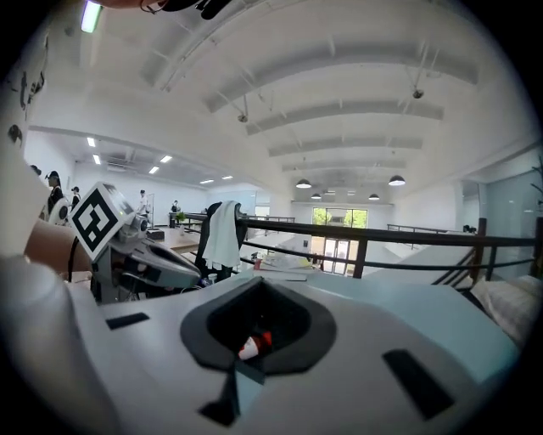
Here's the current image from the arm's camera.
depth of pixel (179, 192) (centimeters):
568
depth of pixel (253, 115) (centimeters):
310
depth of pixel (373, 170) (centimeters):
486
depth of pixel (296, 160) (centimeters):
548
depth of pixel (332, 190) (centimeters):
635
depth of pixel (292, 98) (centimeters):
246
